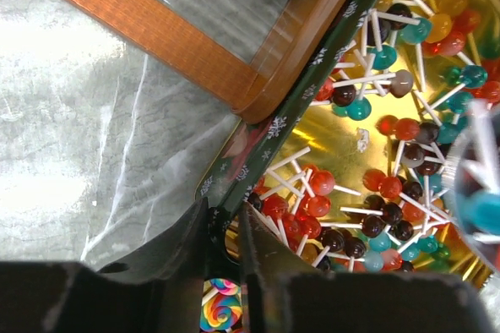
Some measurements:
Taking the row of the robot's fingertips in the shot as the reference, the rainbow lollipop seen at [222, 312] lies below it.
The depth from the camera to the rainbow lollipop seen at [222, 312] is 200 mm.
